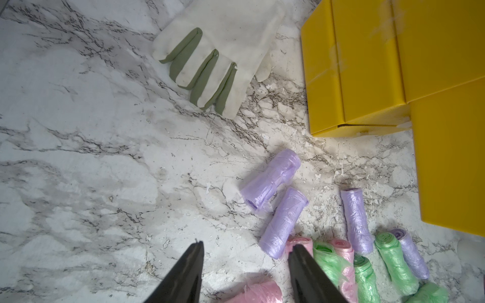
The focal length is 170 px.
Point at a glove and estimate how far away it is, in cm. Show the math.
Pixel: (214, 42)
Endpoints: (172, 21), (259, 64)
Size in the image = √((259 - 172)² + (64 - 21)²) = 97 px
Physical size ≈ 14.1 cm
Distance = focal length · physical size / size in the image = 170 · 14.1 / 97 = 24.7 cm
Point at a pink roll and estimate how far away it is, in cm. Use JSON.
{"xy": [342, 246], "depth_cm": 28.5}
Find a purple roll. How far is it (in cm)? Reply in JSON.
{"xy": [273, 239], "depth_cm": 24.2}
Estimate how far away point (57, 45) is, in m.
0.205
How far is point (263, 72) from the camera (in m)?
0.293
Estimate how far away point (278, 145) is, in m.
0.294
